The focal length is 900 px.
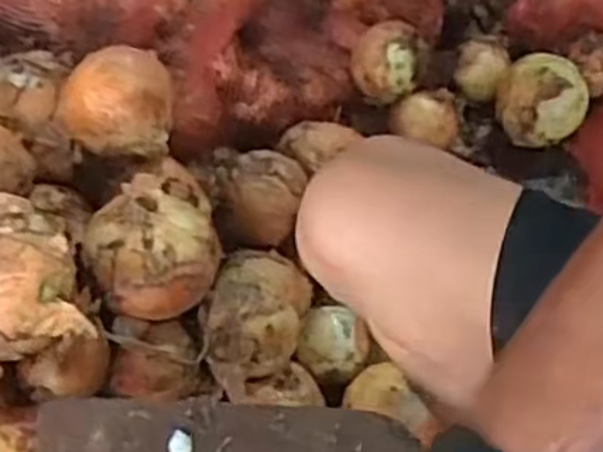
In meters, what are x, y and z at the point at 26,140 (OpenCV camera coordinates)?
(-0.232, -0.071, 0.765)

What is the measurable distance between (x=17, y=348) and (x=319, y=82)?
43.6 cm

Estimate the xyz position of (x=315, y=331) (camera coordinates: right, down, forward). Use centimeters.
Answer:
(1.3, 9.4, 79.0)

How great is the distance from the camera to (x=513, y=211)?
49.4 cm

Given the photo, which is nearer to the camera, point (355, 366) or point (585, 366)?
point (585, 366)

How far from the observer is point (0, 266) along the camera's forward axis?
0.586 metres

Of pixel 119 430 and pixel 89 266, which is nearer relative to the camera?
pixel 119 430

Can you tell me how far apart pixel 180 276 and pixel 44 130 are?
0.627ft

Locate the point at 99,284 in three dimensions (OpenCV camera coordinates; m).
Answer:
(-0.154, 0.045, 0.681)

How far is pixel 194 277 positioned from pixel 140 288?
0.042 m

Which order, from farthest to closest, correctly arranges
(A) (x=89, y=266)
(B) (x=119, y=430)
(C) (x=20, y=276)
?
1. (A) (x=89, y=266)
2. (C) (x=20, y=276)
3. (B) (x=119, y=430)

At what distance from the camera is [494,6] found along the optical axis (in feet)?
3.554

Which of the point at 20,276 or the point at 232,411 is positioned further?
the point at 20,276

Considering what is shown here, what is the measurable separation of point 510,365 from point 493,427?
28 mm

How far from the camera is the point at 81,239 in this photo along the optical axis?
689 mm

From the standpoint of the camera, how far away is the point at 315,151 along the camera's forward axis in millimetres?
844

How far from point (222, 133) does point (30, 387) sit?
0.312 meters

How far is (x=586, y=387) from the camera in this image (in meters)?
0.345

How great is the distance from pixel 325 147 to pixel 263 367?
0.227 m

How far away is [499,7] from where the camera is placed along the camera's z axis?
108.7cm

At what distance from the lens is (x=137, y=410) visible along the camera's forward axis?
504 mm

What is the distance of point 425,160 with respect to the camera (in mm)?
517

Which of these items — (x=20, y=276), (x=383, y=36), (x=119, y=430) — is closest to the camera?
(x=119, y=430)
